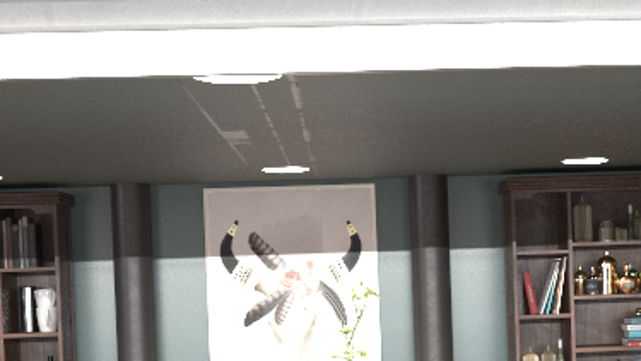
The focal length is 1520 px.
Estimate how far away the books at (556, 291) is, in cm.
876.6
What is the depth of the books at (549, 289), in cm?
876.7
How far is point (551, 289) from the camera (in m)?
8.72
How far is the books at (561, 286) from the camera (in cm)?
876.5
